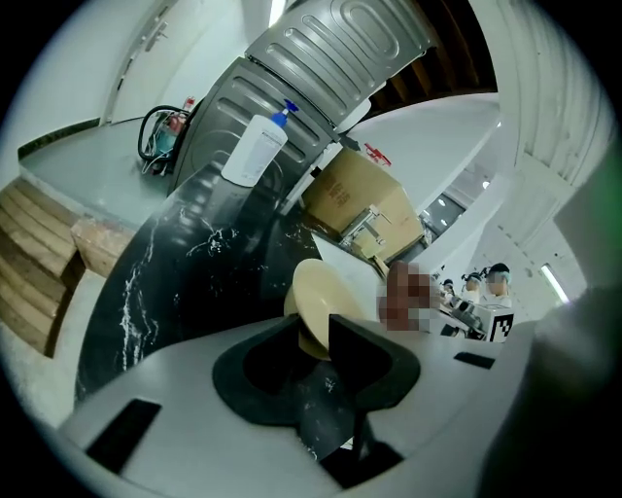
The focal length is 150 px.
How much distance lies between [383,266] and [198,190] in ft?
2.56

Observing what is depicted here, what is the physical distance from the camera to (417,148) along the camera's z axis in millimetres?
1061

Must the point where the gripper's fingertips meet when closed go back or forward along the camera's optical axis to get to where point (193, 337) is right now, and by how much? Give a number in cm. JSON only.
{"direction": "back", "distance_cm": 3.3}

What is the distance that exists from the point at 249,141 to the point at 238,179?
0.08 m

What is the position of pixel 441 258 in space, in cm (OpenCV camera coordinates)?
(148.7, 14.6, 134.6)

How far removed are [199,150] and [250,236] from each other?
567 millimetres

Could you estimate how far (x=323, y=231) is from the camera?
459 mm

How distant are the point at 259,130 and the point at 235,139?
1.230 ft

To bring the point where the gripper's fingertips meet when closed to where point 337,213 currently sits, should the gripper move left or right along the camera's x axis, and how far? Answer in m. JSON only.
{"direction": "right", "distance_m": 0.123}

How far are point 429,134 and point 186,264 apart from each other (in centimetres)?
188.7

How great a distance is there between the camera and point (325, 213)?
0.78 meters

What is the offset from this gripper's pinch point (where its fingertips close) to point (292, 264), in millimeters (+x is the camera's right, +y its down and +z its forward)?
(-38, -24, 115)

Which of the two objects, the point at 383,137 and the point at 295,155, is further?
the point at 383,137

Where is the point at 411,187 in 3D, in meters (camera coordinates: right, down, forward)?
(0.832, -0.484, 1.032)

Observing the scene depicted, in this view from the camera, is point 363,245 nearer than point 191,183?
No

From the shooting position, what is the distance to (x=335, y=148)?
105.5 centimetres

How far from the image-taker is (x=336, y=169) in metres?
0.83

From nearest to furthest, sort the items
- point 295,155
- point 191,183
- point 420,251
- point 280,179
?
point 191,183, point 295,155, point 280,179, point 420,251

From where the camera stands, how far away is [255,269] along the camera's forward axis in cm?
16.5

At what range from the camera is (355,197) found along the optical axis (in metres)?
0.66

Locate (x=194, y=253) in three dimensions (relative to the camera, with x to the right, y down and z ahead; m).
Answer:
(-0.114, 0.008, 0.122)

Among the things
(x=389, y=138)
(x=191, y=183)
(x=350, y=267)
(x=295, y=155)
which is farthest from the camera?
(x=389, y=138)

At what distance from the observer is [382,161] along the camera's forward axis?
2.436 ft

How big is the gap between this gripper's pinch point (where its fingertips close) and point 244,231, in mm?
154

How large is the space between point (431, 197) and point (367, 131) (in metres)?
1.47

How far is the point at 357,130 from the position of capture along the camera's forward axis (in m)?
1.89
